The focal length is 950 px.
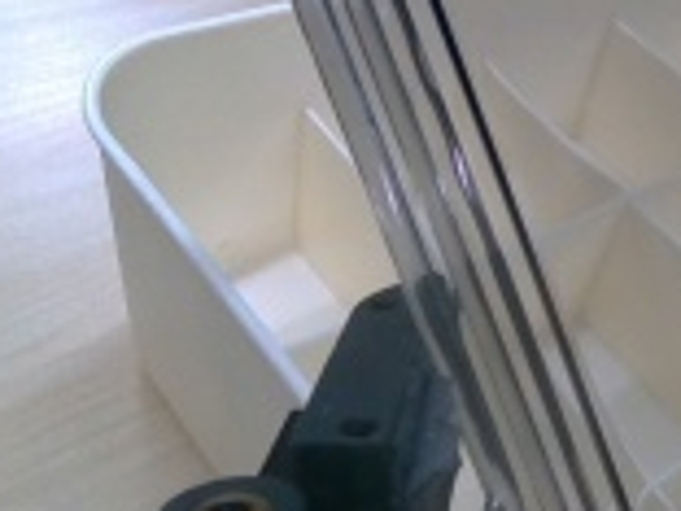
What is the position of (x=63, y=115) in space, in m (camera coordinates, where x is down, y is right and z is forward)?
(-0.041, -0.079, 0.300)

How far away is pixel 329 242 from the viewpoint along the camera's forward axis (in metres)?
0.254

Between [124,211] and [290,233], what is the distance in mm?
73

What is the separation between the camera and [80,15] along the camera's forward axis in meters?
0.336

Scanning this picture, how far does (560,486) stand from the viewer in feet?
0.266

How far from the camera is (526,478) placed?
0.082 metres

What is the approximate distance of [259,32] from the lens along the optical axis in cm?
22.0

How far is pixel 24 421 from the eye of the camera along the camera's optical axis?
23.0cm

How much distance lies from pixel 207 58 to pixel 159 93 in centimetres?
1.3

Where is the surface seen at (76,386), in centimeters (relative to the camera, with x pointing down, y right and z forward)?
(3.1, -6.1, 23.7)

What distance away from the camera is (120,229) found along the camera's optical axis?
0.204 m

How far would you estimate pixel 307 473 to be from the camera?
7.5 centimetres

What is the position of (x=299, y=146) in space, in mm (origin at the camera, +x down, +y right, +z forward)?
(-28, -9, 249)

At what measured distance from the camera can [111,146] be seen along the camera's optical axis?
0.186 meters
